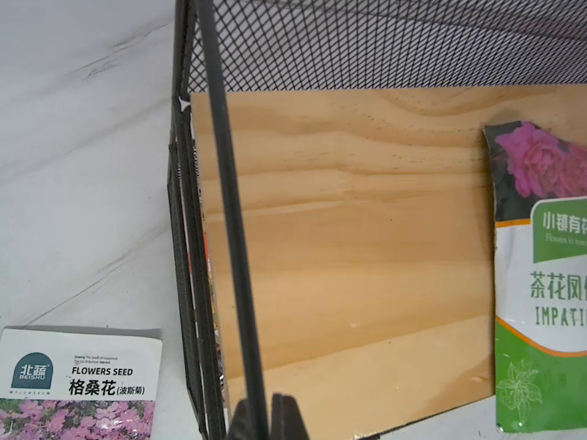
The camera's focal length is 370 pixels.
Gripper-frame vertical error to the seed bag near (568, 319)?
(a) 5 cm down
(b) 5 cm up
a
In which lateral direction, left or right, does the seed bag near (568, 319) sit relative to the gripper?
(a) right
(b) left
a
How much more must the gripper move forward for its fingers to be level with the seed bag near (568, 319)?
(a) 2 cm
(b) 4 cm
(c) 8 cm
c
